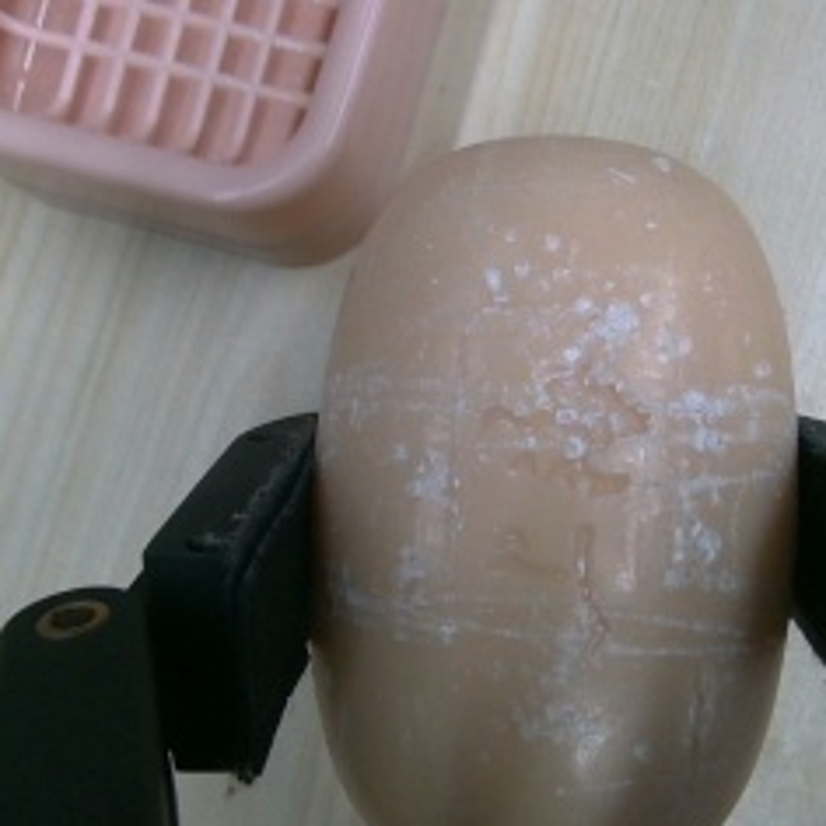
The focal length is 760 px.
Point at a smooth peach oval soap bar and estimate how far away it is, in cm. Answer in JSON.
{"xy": [561, 474], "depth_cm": 7.4}
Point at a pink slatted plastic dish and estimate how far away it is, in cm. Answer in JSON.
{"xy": [169, 106], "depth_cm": 12.8}
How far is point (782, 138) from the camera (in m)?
0.152
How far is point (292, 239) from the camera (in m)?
0.139
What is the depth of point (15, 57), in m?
0.139
